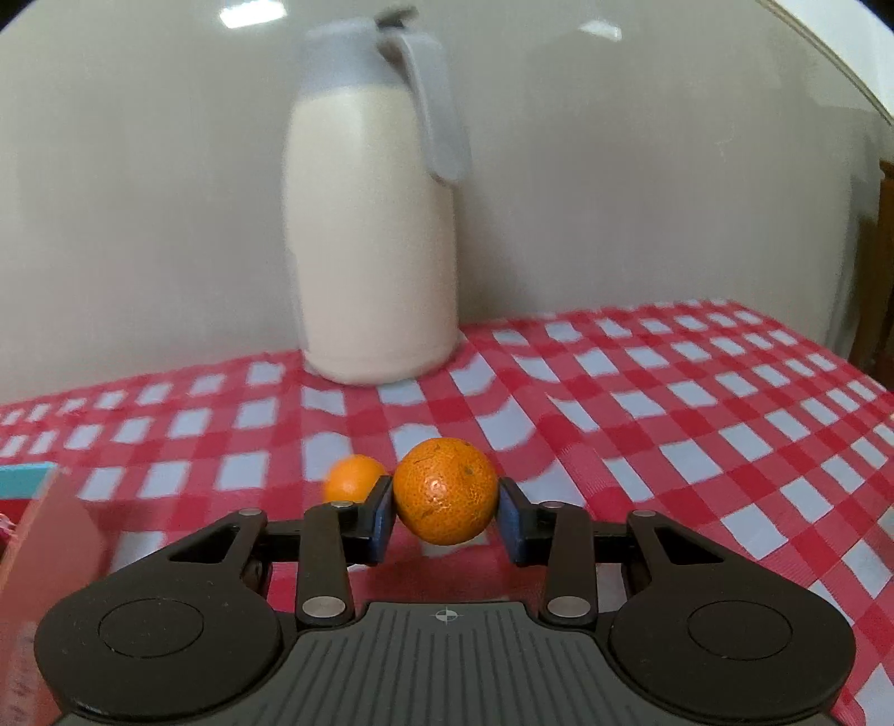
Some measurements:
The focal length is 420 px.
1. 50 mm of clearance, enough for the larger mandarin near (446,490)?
Yep
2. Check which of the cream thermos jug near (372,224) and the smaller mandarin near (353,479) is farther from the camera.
The cream thermos jug
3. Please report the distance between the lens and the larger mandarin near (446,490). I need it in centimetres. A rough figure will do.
About 12 cm
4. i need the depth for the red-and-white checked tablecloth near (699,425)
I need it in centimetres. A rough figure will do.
About 25 cm
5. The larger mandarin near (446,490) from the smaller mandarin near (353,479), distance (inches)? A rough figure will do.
About 3 in
